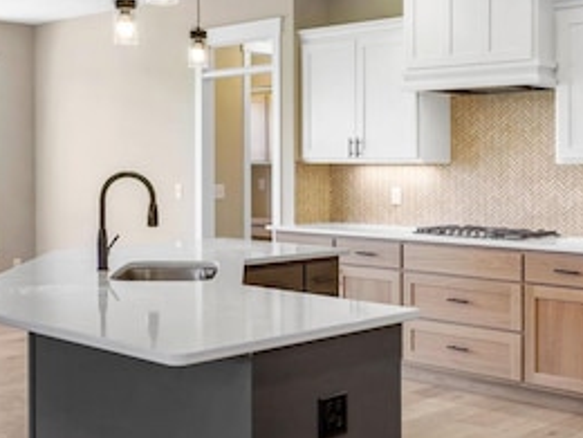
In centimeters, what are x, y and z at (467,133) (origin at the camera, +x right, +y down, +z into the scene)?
(113, -55, 597)

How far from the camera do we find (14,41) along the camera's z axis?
27.7 ft

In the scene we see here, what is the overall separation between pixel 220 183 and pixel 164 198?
54 centimetres

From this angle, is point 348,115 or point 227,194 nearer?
point 348,115

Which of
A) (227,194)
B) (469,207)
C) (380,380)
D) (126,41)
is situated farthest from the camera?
(227,194)

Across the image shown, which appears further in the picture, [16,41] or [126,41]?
[16,41]

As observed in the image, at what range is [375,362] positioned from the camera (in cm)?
260

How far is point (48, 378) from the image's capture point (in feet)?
9.52

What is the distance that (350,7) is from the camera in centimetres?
657

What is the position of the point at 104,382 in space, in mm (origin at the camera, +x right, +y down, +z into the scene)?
(-550, 478, 2698)

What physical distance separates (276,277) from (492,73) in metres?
1.89

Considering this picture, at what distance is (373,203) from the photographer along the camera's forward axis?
653 centimetres

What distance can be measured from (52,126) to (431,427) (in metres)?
5.13

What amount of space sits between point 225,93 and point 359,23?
2.05 meters

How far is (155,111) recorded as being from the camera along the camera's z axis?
24.5 feet

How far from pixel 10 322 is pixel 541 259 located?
3.29 meters

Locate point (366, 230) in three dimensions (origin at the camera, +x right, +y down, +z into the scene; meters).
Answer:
(0.49, 0.07, 6.08)

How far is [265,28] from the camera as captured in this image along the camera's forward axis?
6549 mm

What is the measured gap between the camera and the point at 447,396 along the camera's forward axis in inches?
209

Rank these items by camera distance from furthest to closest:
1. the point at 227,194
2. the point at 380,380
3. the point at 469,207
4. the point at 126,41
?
the point at 227,194
the point at 469,207
the point at 126,41
the point at 380,380

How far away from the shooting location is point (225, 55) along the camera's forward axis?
7486mm

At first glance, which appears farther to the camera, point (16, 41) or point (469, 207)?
point (16, 41)

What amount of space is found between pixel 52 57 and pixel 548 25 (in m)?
4.95
